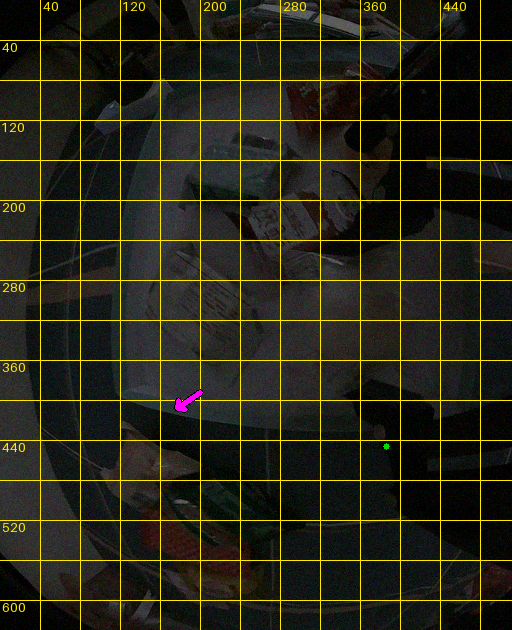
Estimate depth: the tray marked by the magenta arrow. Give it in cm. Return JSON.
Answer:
{"value_cm": 13.6}
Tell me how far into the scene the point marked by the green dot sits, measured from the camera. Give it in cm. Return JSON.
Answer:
{"value_cm": 7.1}
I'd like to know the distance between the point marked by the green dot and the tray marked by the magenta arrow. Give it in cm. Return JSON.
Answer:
{"value_cm": 12.0}
